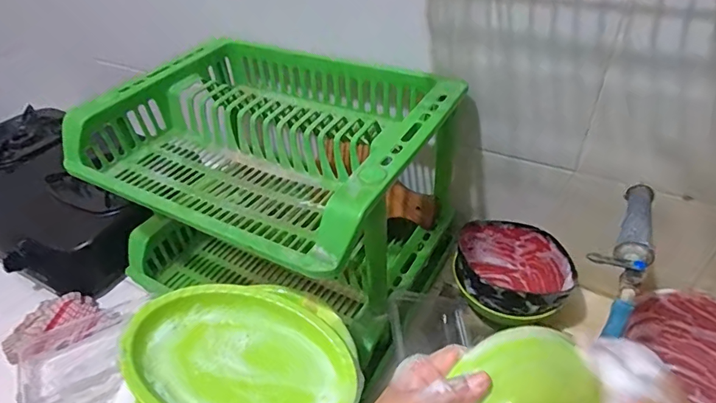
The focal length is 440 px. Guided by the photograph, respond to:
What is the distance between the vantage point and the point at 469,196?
74.6cm

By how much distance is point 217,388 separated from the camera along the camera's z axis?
46.5cm

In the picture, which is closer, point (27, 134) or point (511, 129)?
point (511, 129)

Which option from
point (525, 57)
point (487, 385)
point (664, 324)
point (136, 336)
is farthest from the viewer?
point (664, 324)

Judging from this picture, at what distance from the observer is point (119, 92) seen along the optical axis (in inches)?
27.15

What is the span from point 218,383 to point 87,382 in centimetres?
23.6

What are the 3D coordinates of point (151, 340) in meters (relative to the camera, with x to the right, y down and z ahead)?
(-0.229, 0.155, 0.491)

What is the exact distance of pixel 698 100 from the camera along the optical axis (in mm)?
514

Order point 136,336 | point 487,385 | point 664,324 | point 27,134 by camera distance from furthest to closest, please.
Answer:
1. point 27,134
2. point 664,324
3. point 136,336
4. point 487,385

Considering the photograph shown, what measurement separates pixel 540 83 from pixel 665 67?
0.140 meters

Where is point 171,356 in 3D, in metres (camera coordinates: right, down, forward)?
(-0.202, 0.169, 0.481)

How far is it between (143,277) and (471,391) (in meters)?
0.698

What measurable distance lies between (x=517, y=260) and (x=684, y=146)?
0.302 meters

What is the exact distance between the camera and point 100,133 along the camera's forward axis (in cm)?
65.2

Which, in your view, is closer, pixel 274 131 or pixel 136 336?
pixel 136 336

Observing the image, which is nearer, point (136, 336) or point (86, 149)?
point (136, 336)

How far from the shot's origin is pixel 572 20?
1.758 feet

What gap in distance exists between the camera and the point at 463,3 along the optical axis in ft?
1.927

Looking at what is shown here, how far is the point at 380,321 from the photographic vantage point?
1.998 ft

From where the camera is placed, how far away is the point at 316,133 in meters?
0.630

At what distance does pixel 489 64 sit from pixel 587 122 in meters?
0.154

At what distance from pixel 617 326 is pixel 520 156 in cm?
28.8

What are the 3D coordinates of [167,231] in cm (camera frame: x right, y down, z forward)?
(-34.8, 5.5, 80.8)
